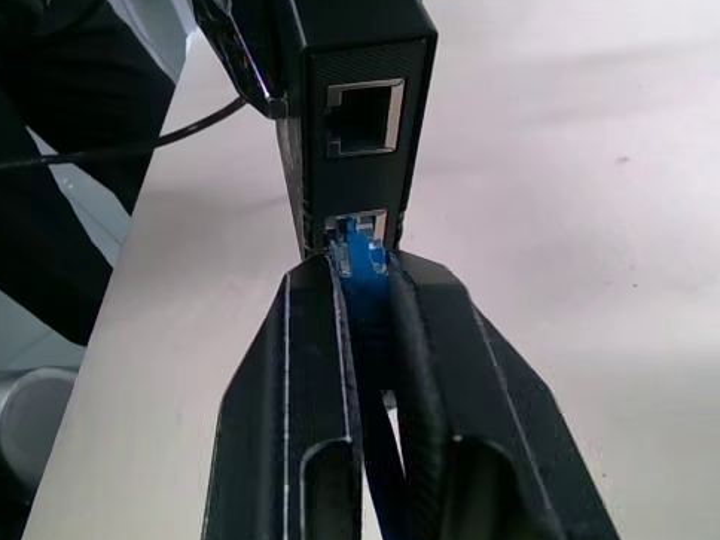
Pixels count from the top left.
Is it the case that pixel [564, 447] is closer to the camera than pixel [688, 325]? Answer in JSON. -> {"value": true}
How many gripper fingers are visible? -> There are two gripper fingers.
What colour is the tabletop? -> Pale pinkish white
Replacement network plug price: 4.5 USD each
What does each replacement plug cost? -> 4.5 USD
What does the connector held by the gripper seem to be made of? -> It seems to be made of plastic.
